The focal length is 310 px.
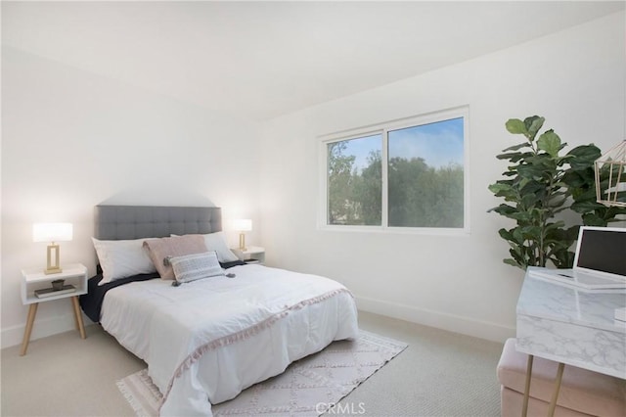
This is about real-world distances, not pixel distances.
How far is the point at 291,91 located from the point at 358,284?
2468 mm

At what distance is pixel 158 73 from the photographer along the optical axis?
3.16m

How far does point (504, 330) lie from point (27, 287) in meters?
4.25

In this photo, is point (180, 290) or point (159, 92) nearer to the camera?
point (180, 290)

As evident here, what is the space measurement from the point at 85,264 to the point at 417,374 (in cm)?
328

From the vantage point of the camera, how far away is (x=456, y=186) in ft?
10.2

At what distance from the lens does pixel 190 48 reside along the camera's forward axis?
2674 millimetres

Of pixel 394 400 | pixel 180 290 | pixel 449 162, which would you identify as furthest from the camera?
pixel 449 162

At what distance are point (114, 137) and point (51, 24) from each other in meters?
1.17

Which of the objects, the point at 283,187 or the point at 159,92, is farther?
the point at 283,187

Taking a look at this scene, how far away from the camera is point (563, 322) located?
1002 mm

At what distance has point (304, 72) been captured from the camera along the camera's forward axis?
10.4 ft

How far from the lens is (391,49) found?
2.72 metres

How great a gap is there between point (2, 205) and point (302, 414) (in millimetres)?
3031

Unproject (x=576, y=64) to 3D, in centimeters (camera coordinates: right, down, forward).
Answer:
(211, -115, 244)

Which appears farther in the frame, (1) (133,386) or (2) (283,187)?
(2) (283,187)

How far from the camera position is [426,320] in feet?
10.4

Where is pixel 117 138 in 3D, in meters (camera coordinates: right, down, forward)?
(-2.15, -0.77, 3.36)

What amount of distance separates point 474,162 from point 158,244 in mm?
3197

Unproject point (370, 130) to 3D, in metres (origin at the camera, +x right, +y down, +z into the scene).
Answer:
(0.70, -0.95, 3.73)

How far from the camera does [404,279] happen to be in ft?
11.0

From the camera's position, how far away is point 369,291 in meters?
3.62

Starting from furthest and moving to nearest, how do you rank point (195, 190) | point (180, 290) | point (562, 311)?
point (195, 190) → point (180, 290) → point (562, 311)
